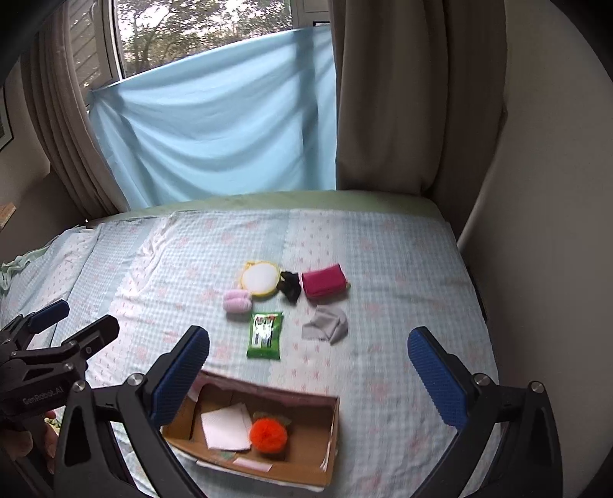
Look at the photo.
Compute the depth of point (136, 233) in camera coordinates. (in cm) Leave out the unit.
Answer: 78.5
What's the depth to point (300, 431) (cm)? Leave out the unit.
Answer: 36.4
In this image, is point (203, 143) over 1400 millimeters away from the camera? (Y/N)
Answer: N.
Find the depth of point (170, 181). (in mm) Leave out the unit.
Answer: 1024
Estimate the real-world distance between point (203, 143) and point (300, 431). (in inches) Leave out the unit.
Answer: 42.9
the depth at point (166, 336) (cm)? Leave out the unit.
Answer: 51.1
